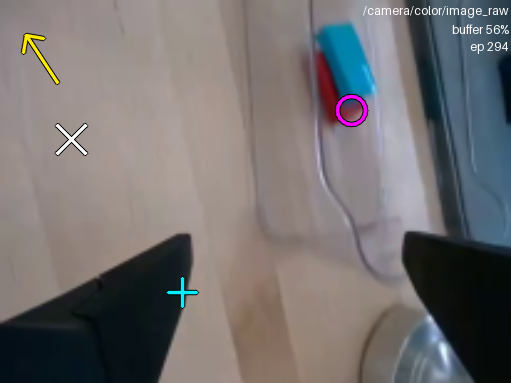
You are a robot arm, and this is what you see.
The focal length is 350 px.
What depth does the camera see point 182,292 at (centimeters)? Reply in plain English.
Roughly 9.8 cm from the viewpoint.

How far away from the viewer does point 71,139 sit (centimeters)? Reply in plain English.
Somewhere near 20.4 cm.

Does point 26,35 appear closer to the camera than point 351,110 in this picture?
Yes.

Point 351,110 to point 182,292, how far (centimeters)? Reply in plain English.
About 24.1 cm, straight-line.

